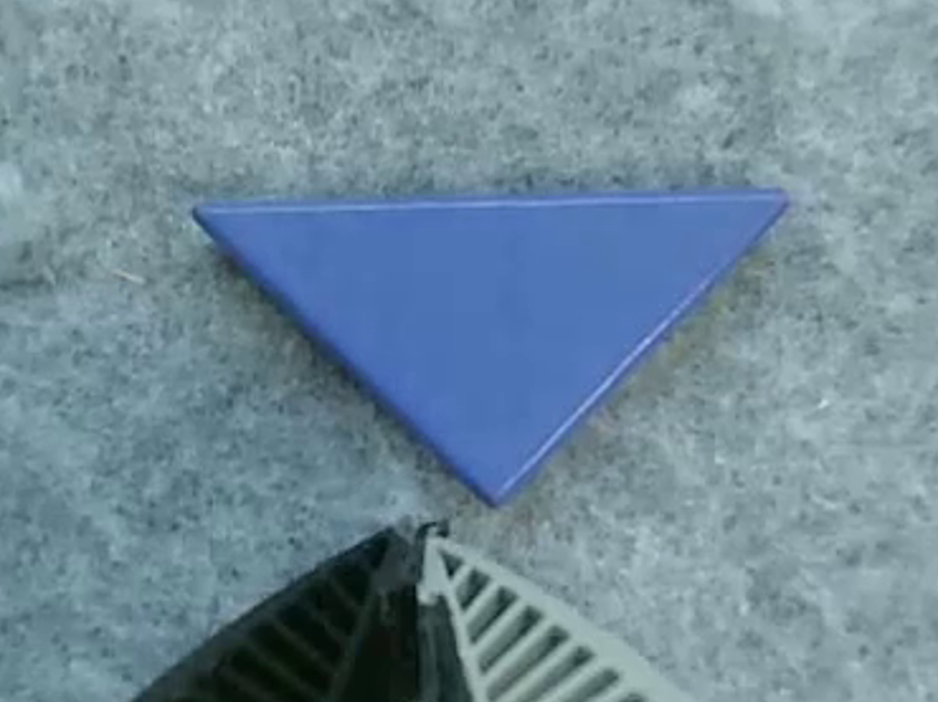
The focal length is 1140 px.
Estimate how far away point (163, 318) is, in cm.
12.9
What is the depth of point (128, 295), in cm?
12.9
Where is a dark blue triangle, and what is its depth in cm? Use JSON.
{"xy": [495, 305], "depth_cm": 11.4}
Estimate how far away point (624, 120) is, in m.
0.127
